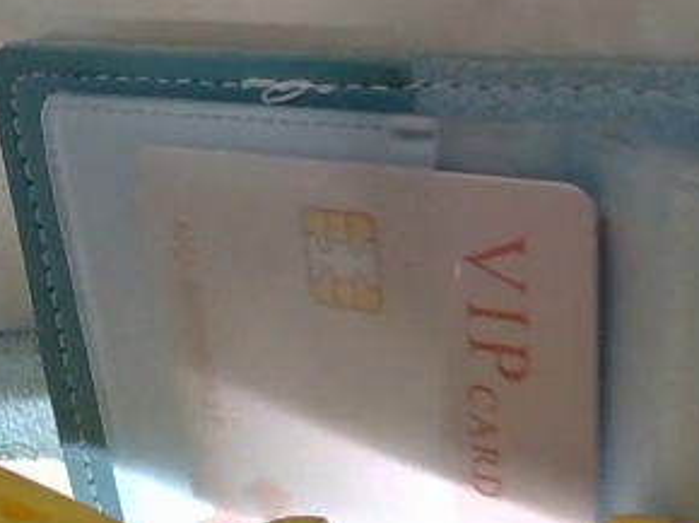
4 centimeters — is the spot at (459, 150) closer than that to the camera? Nope
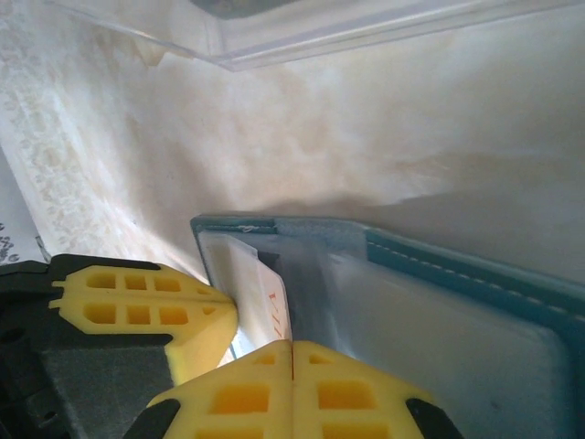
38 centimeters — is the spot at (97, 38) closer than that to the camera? Yep
